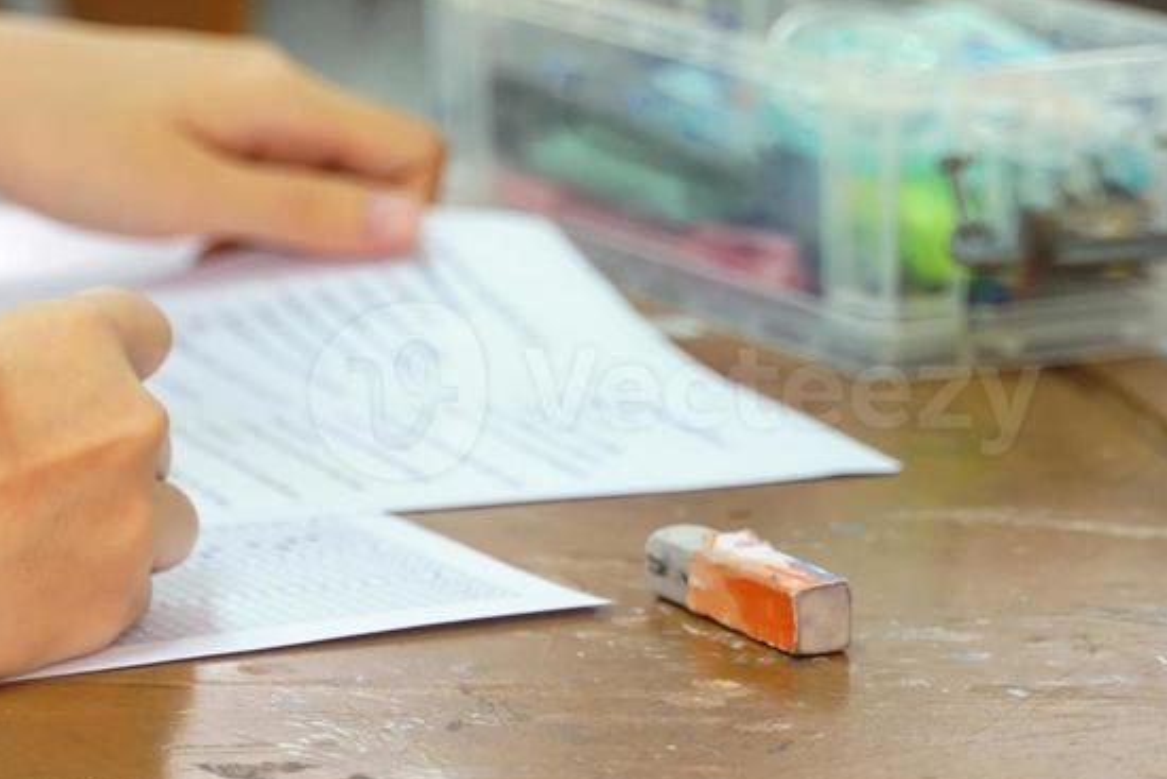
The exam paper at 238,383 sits 1010 millimetres from the camera.
